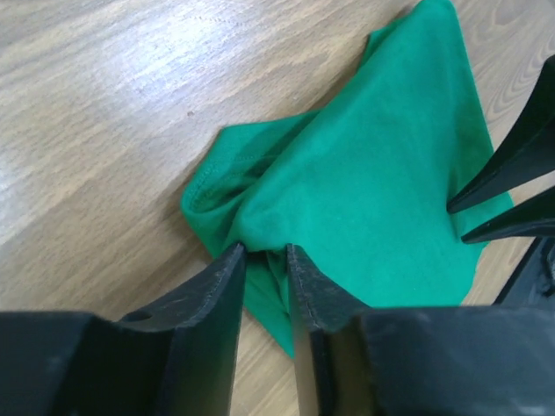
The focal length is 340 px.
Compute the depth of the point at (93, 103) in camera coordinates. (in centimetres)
It's 13.9cm away.
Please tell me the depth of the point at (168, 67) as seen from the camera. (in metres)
Maybe 0.153m.
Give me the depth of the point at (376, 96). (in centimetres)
20.7cm, roughly.
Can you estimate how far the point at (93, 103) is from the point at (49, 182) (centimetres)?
Around 3.6cm.
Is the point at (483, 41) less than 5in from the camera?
no
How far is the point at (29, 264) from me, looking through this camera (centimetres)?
The camera is 13.4cm from the point at (29, 264).
